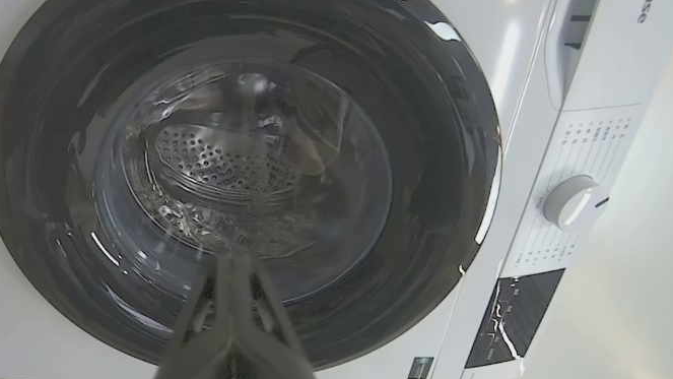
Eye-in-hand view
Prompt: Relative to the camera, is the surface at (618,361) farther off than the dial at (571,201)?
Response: Yes

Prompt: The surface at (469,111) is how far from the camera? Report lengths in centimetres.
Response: I'd estimate 46.3 cm.

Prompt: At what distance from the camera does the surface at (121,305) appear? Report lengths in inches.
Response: Roughly 21.0 in from the viewpoint.

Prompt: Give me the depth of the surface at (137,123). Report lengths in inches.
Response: I'd estimate 18.3 in.

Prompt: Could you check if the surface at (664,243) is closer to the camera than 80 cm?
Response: Yes

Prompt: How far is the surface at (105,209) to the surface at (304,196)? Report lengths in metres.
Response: approx 0.216 m

